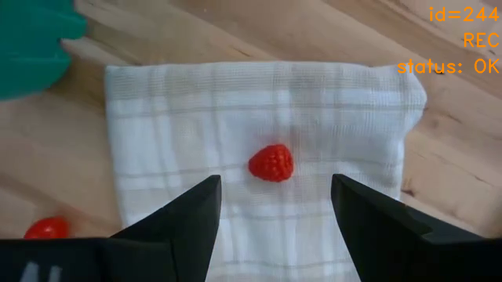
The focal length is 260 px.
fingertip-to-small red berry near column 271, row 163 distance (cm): 5
